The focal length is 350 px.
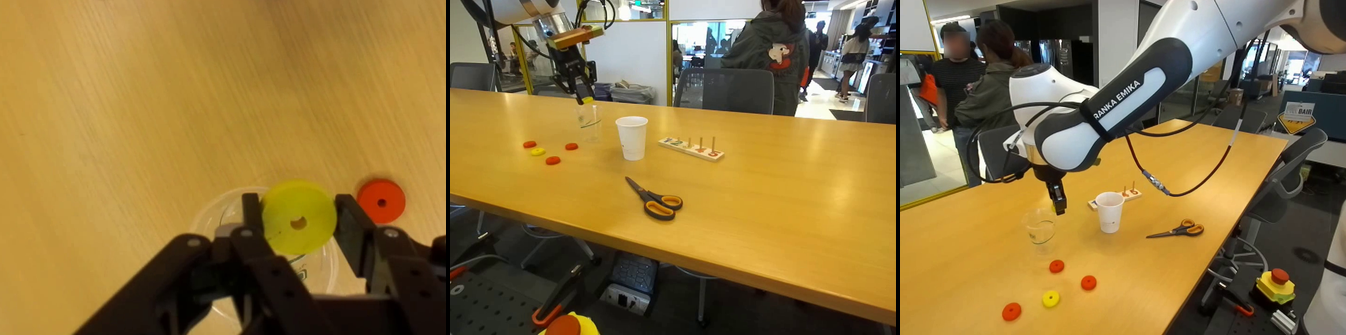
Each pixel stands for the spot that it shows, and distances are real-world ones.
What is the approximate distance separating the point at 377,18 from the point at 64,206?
35.0cm

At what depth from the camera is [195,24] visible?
0.309 meters

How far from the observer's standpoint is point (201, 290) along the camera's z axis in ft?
0.384

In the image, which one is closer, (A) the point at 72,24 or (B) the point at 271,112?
(B) the point at 271,112

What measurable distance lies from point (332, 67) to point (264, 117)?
69 mm

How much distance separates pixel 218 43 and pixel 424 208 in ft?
0.730

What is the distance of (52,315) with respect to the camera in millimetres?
426

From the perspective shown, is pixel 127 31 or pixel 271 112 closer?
pixel 271 112

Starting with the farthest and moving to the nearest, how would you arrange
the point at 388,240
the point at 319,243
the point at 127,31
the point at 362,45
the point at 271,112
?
the point at 127,31 > the point at 271,112 > the point at 362,45 > the point at 319,243 > the point at 388,240

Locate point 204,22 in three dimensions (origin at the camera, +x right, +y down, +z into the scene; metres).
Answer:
(-0.016, -0.125, 0.307)

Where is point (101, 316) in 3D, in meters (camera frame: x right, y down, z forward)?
(-0.030, 0.036, 0.087)

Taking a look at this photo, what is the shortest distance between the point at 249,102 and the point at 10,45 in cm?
25.4

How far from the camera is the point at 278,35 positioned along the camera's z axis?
0.957 ft

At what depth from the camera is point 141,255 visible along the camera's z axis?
14.71 inches

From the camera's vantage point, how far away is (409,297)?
8.6 cm

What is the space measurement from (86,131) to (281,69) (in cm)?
20.4

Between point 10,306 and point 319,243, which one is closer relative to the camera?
point 319,243

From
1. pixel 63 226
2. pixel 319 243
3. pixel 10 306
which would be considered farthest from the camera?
pixel 10 306

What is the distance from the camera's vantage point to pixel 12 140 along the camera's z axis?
38.9 centimetres

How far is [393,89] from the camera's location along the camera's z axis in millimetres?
275

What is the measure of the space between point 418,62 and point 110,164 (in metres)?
0.291

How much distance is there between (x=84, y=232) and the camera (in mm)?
388

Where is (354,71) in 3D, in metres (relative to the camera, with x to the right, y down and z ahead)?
(0.106, -0.077, 0.281)
